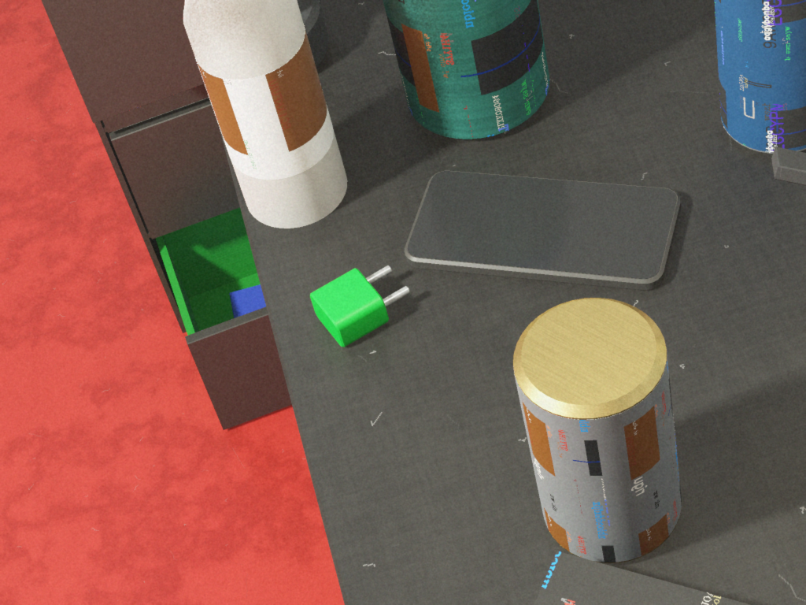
### Give the depth of the can at [600, 428] relative to the camera. (in inches) Roughly is fine.
30 inches.

### Depth-wise, which is further back, pixel [534, 424] or the charger at [353, 305]?
The charger at [353, 305].

### Tell me the distance between the camera and pixel [562, 195]. (in inches) Roughly is fine.
39 inches.

### Which one's further back, pixel [60, 417] or pixel [677, 198]?
Pixel [60, 417].

### Find the distance between pixel [268, 92] and the camera. (in inches) Roughly is fine.
37 inches.

